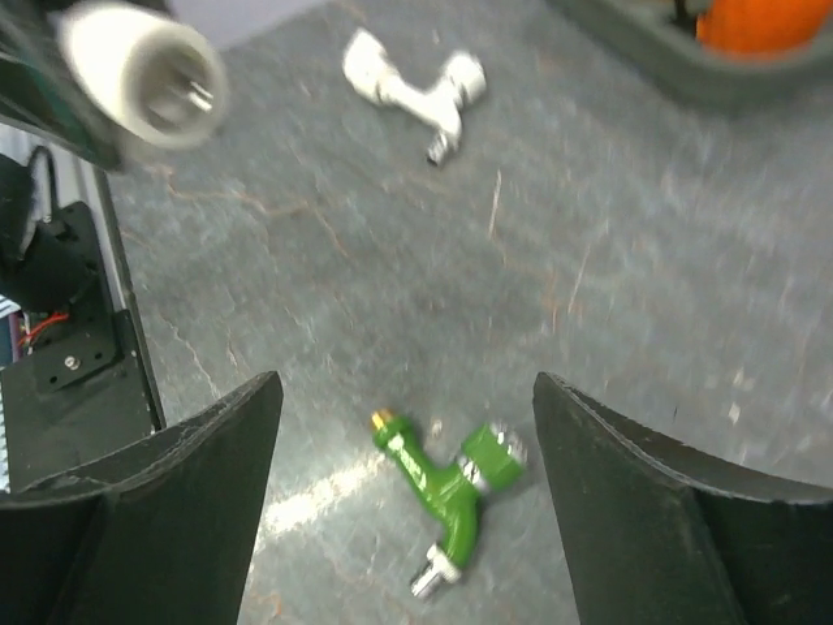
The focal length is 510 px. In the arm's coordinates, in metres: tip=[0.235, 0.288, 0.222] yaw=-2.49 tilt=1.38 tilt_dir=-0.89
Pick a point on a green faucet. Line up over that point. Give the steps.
Green faucet: pixel (490, 462)
Going straight down, the gripper lands at: (455, 496)
Error right in the picture ≈ 0.022 m
Error up in the picture ≈ 0.016 m
Picture right, in the arm's axes = (cos(yaw), sin(yaw)) = (cos(-2.49), sin(-2.49)) = (-0.795, -0.606)
Picture up, in the arm's axes = (-sin(yaw), cos(yaw)) = (0.606, -0.795)
Move = error right · picture right + error up · picture up = 0.022 · (-0.795, -0.606) + 0.016 · (0.606, -0.795) = (-0.008, -0.026) m
Target = tip + move = (0.235, 0.288) + (-0.008, -0.026) = (0.227, 0.262) m
Distance to move = √((-0.008)² + (-0.026)²) = 0.027 m
Lined up already (within 0.02 m)? 0.027 ≥ 0.02, so no
